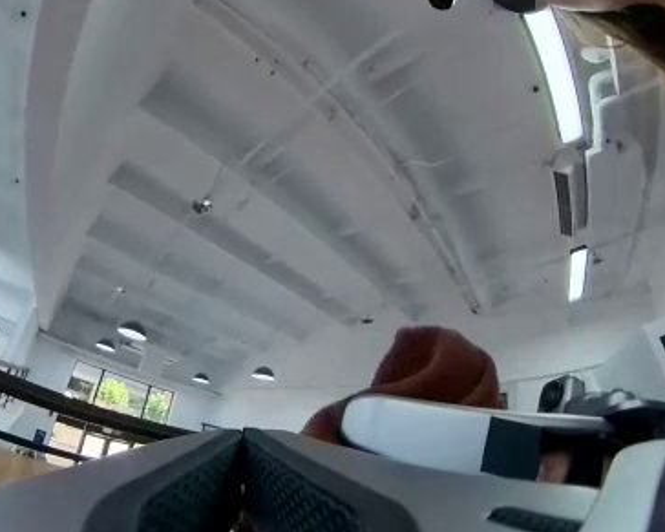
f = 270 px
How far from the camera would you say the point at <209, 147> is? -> 264.5 cm
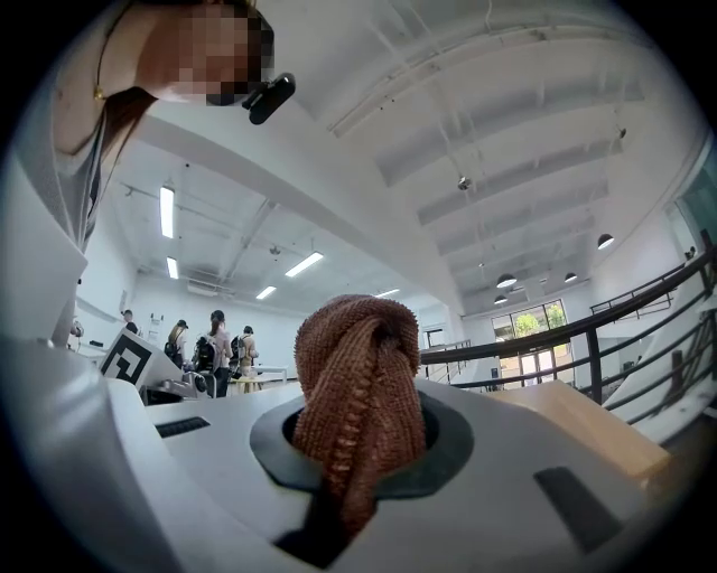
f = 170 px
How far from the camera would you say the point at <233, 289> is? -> 497.3 cm
